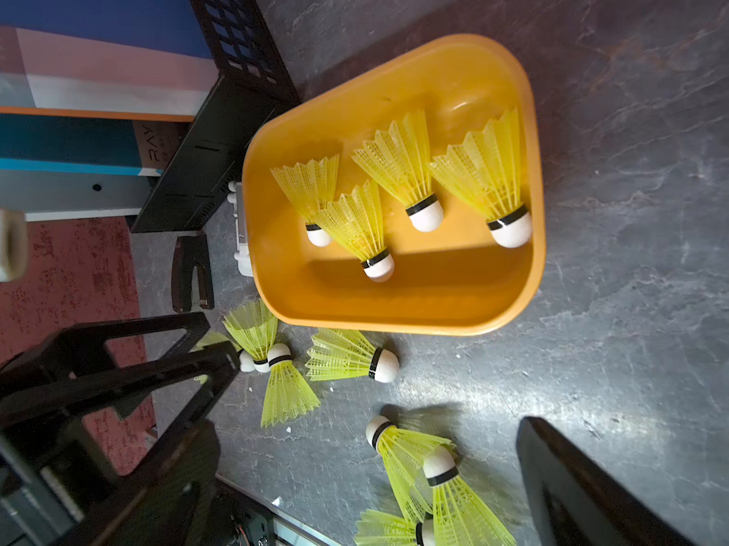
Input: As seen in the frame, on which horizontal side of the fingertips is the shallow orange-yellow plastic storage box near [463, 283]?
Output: right
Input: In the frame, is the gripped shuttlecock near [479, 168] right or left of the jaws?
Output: right
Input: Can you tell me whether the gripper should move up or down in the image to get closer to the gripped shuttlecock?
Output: up
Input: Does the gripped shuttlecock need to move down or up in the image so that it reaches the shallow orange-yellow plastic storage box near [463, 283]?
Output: down
